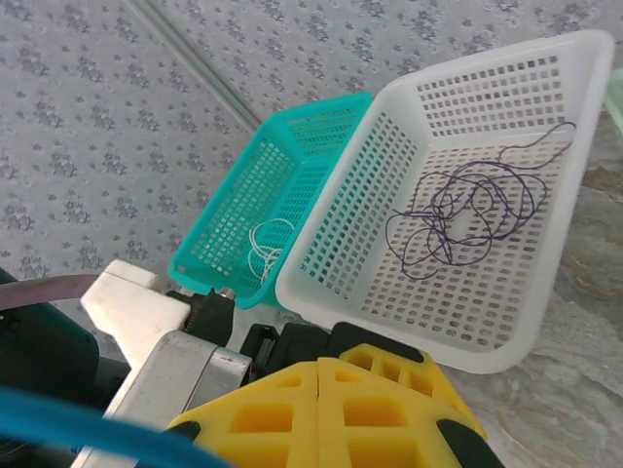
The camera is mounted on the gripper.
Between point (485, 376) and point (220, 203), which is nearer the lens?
point (485, 376)
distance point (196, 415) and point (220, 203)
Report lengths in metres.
0.609
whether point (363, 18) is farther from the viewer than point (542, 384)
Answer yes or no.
yes
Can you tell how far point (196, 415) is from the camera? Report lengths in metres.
0.067
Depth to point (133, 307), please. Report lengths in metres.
0.109
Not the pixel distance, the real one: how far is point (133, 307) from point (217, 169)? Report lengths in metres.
0.820
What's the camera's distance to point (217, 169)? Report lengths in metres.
0.892
